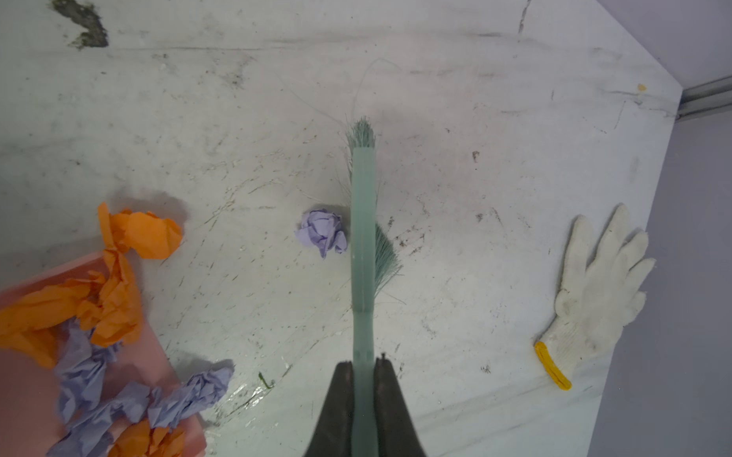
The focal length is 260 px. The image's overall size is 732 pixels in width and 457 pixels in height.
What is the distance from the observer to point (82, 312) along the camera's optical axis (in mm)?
143

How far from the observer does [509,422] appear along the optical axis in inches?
11.41

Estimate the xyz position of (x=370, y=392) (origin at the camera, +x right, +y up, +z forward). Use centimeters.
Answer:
(0.1, -4.7, 8.1)

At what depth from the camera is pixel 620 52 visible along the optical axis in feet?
1.050

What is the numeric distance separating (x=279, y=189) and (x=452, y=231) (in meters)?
0.160

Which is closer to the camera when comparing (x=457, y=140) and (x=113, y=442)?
(x=113, y=442)

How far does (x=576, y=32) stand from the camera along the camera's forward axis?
0.295m

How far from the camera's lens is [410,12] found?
0.229 m

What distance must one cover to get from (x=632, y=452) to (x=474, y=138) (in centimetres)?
43.7

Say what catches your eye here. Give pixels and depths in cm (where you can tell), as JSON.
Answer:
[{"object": "table", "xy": [458, 281], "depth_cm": 25.9}, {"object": "pink dustpan", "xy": [16, 412]}, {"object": "green brush", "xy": [363, 223]}]

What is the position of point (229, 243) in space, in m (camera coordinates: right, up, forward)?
(-0.099, -0.010, 0.191)

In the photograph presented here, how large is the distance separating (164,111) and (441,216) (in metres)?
0.228

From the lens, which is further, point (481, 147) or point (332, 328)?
point (481, 147)

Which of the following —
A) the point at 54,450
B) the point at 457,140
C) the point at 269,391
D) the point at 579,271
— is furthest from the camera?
the point at 579,271

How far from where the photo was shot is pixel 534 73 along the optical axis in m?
0.278

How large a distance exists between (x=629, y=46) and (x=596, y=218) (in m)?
0.203

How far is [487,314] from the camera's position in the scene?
0.896ft

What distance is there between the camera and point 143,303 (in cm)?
17.6
